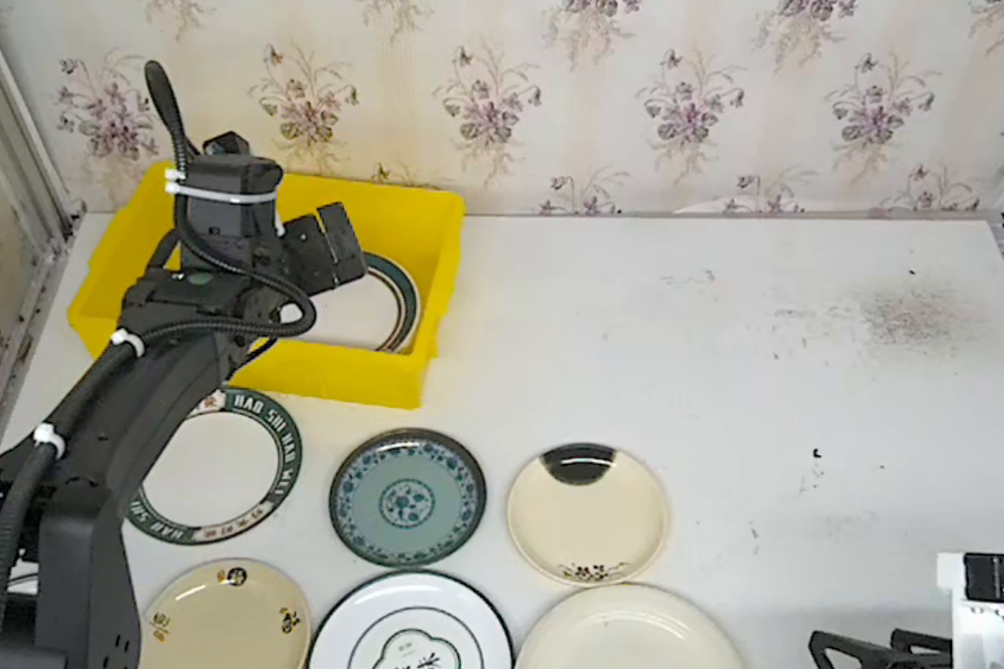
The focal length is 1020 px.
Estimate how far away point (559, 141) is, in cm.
122.1
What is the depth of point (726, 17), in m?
1.107
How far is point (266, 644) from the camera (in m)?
0.887
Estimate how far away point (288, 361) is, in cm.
100.8
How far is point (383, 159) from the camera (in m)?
1.228
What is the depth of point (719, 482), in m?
1.008
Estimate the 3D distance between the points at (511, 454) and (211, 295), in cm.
42.7
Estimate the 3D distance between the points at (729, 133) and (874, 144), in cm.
17.9
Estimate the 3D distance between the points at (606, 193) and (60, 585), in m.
0.903
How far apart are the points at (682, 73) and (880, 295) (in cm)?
34.2
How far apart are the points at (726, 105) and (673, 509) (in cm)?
49.3
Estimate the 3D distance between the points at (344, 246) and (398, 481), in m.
0.267
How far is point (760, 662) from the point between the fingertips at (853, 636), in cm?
14.6
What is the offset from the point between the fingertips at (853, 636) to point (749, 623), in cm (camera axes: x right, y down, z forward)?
-4.0, 4.0, 16.5
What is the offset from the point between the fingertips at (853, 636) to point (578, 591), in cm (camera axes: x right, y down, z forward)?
-19.4, 0.9, 15.6
